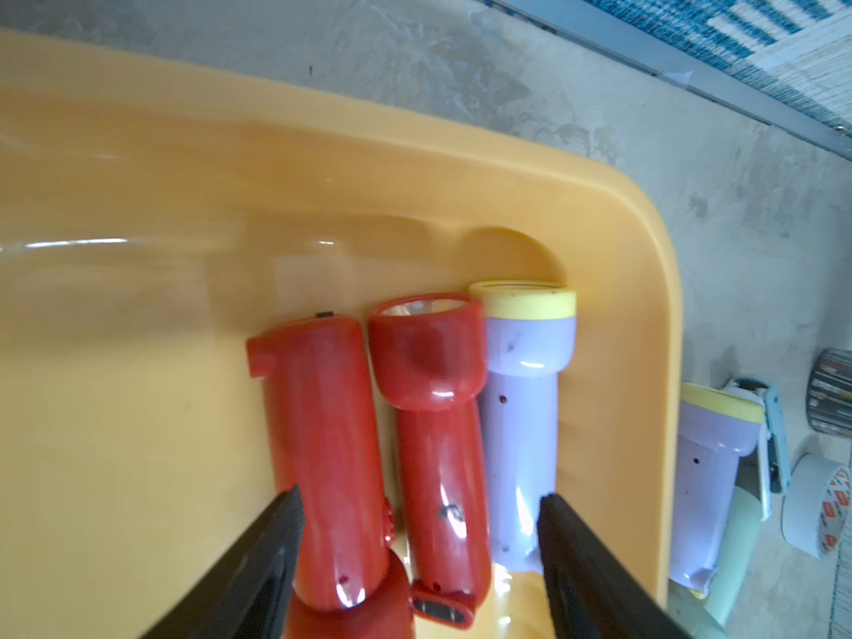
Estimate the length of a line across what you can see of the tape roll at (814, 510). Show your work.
Actual size ≈ 9.1 cm
Opposite edges: (802, 551), (829, 458)
Apparent size = √((829 − 802)² + (551 − 458)²) = 97 px
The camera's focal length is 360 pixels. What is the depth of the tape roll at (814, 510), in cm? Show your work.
Depth = focal length × actual size / apparent size = 360 × 9.1 / 97 = 33.8 cm
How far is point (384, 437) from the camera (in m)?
0.145
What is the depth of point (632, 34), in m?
0.210
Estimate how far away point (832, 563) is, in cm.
40.2
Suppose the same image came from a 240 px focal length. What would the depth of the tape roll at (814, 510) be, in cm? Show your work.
Depth = focal length × actual size / apparent size = 240 × 9.1 / 97 = 22.5 cm
